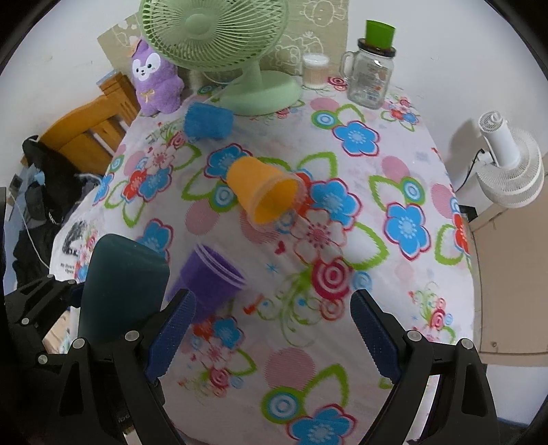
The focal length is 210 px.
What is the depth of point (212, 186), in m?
0.305
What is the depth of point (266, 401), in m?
0.196
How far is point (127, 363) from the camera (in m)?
0.053
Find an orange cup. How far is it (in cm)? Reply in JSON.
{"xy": [267, 190], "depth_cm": 21.4}
